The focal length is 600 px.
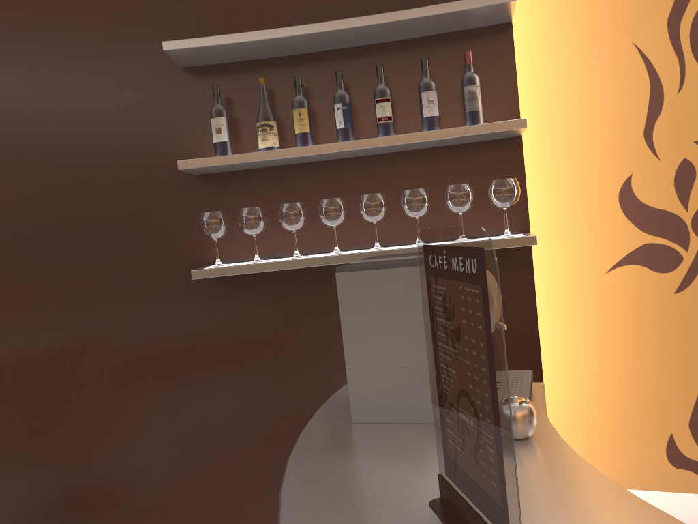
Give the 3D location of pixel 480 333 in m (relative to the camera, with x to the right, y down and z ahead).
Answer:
(0.15, 0.08, 0.71)

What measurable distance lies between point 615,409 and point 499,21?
202 cm

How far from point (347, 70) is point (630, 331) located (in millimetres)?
1911

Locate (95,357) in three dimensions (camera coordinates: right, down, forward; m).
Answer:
(-1.08, 0.41, 2.56)

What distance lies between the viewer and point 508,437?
2.19ft

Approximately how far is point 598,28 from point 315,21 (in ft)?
4.75

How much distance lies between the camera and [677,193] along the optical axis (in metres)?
2.91

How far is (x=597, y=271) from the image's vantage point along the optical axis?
3.08 metres

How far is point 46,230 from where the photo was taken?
251 centimetres

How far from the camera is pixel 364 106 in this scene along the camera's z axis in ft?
8.20

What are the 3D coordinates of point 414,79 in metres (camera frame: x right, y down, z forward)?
(0.27, -0.74, 2.46)

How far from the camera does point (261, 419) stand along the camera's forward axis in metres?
2.62

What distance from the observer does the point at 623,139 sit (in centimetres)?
297

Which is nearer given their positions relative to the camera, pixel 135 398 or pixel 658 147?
pixel 135 398

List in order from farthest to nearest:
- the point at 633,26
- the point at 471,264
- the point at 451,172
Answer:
the point at 633,26 → the point at 451,172 → the point at 471,264

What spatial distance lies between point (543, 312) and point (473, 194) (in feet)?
3.83

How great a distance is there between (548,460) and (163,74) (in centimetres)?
217

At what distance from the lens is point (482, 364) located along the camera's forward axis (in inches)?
28.0

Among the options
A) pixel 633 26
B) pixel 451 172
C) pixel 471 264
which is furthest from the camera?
pixel 633 26

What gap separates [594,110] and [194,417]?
240 centimetres

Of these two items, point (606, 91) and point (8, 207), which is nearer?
point (8, 207)

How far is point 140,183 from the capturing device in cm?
254

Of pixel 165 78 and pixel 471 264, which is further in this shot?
pixel 165 78
